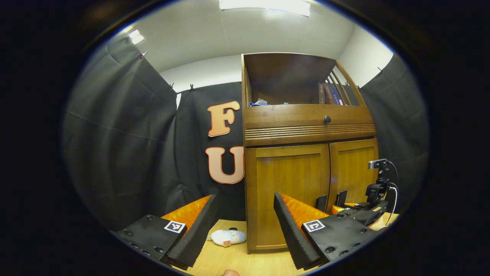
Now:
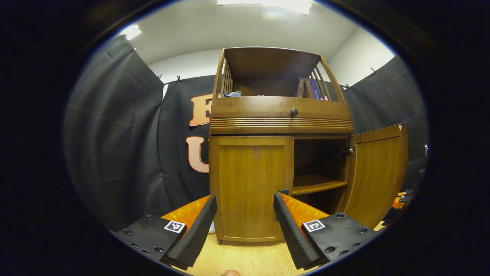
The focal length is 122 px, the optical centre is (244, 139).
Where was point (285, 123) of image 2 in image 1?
[320, 131]
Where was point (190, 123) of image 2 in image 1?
[209, 134]
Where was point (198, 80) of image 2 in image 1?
[213, 89]
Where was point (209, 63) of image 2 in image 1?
[222, 71]
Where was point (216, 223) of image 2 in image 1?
[249, 233]
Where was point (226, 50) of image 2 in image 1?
[244, 56]
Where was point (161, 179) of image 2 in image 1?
[180, 191]
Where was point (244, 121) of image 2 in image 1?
[280, 131]
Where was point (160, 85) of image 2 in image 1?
[173, 94]
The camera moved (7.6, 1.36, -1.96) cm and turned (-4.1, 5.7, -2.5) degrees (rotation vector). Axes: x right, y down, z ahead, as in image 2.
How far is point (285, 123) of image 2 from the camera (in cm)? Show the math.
Match in image 1: (320, 131)
Lens distortion: too large to triangulate
Estimated depth ~ 38.2 cm
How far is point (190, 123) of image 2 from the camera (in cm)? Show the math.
Match in image 1: (209, 134)
Lens distortion: small
With the camera's turn undone = (209, 134) rotated by (4.1, -5.7, 2.5) degrees = (196, 123)
Disparity in x = 196 - 190 = 6 px, too small to triangulate
Estimated depth ~ 88.5 cm
